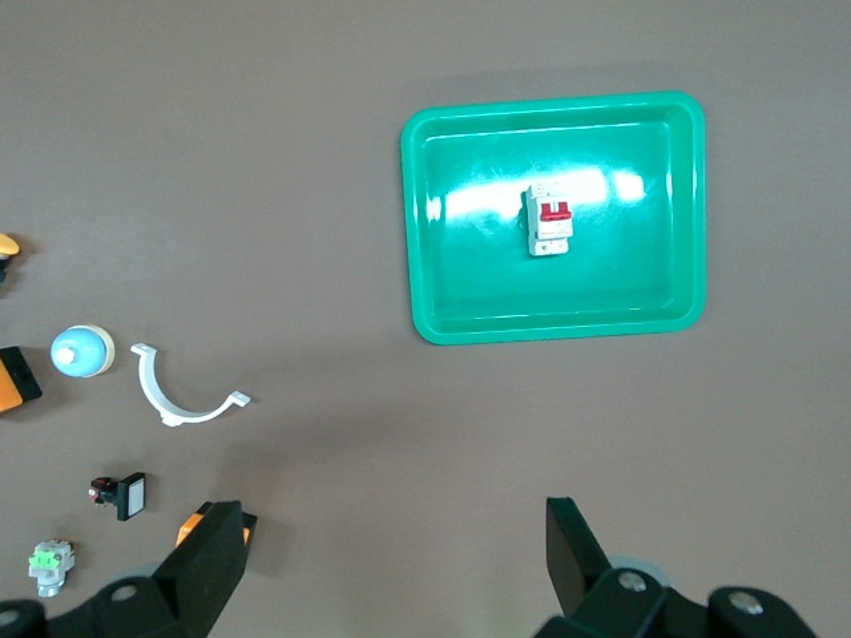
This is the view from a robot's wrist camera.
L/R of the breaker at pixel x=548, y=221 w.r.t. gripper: right
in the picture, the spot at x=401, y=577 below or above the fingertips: below
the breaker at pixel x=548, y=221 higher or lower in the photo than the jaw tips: higher
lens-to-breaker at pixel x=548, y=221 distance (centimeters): 54.0
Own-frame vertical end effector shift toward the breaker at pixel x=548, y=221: up
